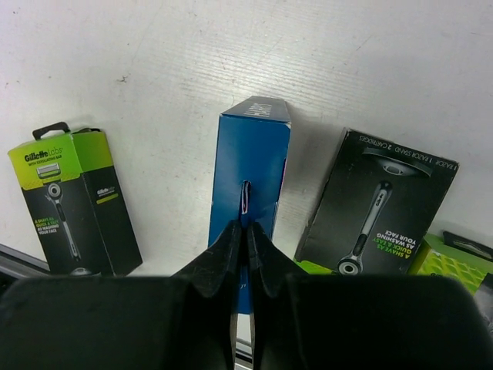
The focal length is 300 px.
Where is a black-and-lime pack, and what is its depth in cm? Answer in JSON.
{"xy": [65, 173], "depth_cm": 34.7}
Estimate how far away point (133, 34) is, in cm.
34.8
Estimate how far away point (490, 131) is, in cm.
28.5
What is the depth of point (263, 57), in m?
0.32
